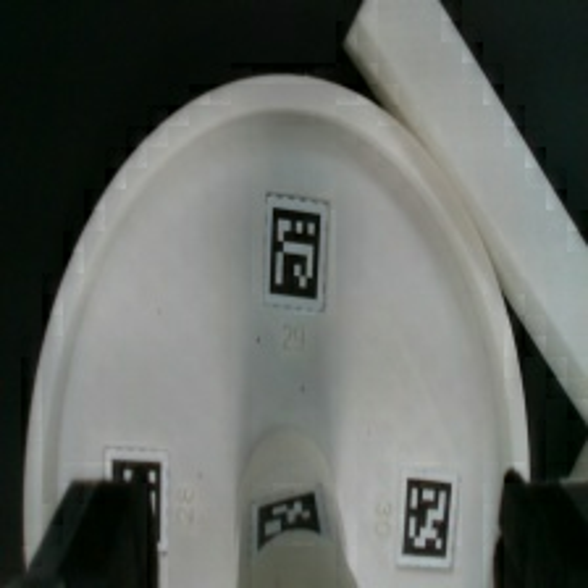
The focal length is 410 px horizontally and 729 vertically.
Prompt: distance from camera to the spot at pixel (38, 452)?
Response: roughly 158 millimetres

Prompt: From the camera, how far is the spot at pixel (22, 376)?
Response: roughly 170 millimetres

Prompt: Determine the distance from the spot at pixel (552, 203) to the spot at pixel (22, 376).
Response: roughly 210 millimetres

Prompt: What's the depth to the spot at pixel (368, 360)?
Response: roughly 178 millimetres

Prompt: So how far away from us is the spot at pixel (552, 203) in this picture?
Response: roughly 152 millimetres

